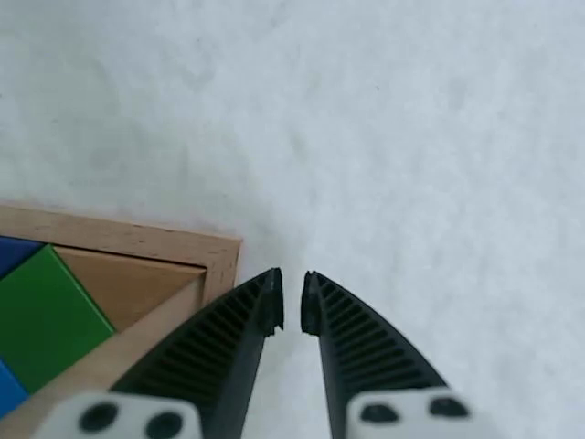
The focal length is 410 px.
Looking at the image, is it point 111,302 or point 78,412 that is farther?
point 111,302

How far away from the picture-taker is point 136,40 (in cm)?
13.8

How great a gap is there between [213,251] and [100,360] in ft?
0.19

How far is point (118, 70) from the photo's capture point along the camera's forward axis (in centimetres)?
13.9

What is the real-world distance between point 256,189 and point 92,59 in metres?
0.07

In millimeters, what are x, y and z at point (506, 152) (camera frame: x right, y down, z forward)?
(71, -23, 142)

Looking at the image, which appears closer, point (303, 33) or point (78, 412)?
point (78, 412)

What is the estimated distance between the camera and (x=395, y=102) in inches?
5.53

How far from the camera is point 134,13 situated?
0.14 metres

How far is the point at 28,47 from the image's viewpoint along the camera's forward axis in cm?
13.8

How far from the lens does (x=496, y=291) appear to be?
0.15m

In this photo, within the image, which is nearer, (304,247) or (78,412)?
(78,412)

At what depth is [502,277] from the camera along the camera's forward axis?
145 millimetres

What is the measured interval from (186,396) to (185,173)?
0.264ft

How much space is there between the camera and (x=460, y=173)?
0.468 ft

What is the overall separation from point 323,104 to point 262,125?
0.071ft

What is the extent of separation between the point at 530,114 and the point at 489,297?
2.54 inches

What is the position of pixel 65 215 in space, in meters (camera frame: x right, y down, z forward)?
(-0.076, -0.001, 0.134)

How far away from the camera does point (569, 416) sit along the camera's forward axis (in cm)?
15.0

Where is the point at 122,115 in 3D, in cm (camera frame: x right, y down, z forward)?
(-6.0, -3.5, 14.0)
